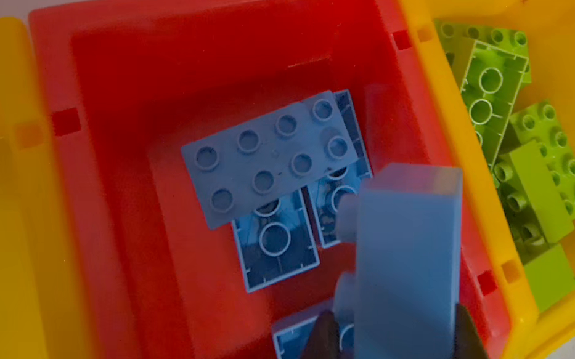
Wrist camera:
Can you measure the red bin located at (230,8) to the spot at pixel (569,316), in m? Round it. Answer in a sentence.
The Euclidean distance from the red bin located at (230,8) to the spot at pixel (569,316) measures 0.19 m.
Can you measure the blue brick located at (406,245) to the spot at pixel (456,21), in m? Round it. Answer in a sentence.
The Euclidean distance from the blue brick located at (406,245) to the spot at pixel (456,21) measures 0.18 m.
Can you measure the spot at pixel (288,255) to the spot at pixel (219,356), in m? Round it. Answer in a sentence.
The Euclidean distance from the spot at pixel (288,255) to the spot at pixel (219,356) measures 0.05 m.
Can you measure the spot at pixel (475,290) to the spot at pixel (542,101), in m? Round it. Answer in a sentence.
The Euclidean distance from the spot at pixel (475,290) to the spot at pixel (542,101) measures 0.13 m.
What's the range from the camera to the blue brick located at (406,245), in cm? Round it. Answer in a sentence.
The range from the camera to the blue brick located at (406,245) is 7 cm.
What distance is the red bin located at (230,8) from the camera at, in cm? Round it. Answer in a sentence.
The red bin located at (230,8) sits 15 cm from the camera.
